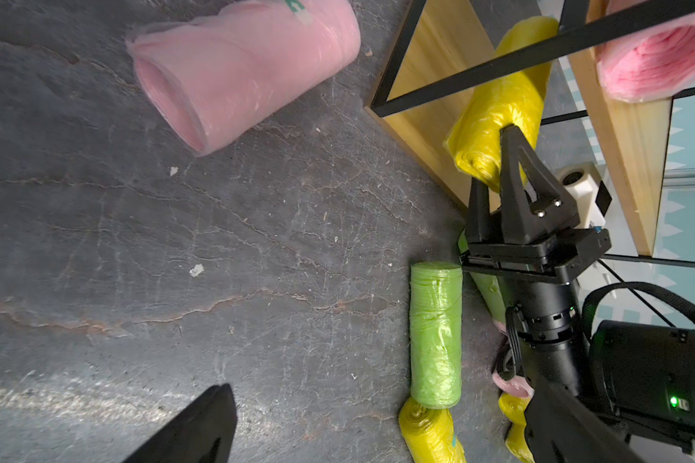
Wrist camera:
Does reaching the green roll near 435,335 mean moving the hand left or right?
Right
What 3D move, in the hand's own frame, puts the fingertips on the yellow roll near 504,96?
9.3 centimeters right, 6.5 centimeters up, 18.4 centimeters forward
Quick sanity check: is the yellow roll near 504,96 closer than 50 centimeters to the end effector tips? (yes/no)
Yes
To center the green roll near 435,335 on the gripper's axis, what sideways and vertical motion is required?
5.6 centimeters right, 13.8 centimeters down
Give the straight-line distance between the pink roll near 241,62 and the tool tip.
17.2 centimeters
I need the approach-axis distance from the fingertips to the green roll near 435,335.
16.7 centimeters
